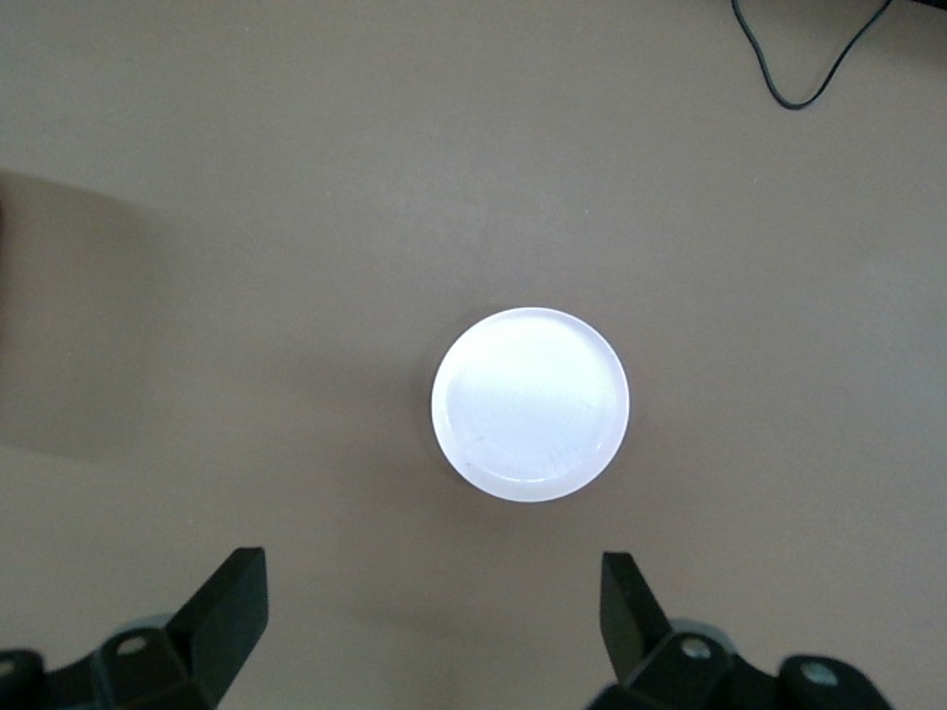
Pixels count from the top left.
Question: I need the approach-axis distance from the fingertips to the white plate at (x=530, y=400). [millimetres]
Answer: roughly 385 mm

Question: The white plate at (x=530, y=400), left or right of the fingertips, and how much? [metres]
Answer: right 0.065 m

